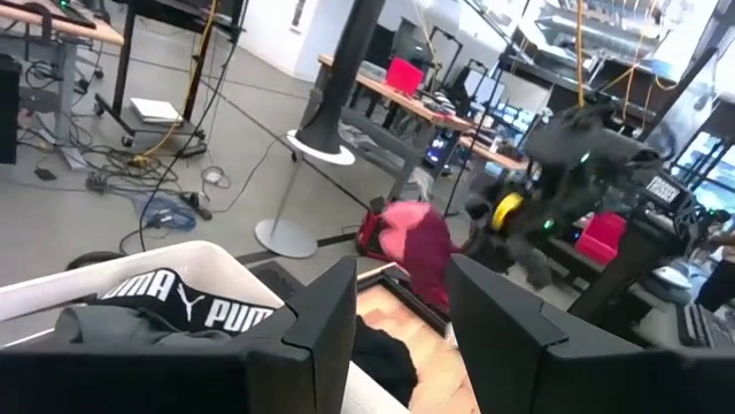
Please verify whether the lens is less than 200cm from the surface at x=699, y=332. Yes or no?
yes
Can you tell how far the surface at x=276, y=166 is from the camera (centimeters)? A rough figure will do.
It's roughly 319cm from the lens.
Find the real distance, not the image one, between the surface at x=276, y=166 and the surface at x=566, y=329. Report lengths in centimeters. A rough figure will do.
Around 326cm, point to point.
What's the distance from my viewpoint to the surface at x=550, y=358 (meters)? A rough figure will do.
Maybe 0.06m.
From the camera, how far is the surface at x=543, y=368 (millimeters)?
The camera is 58mm from the surface at x=543, y=368.
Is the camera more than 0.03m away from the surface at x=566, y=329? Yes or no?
yes
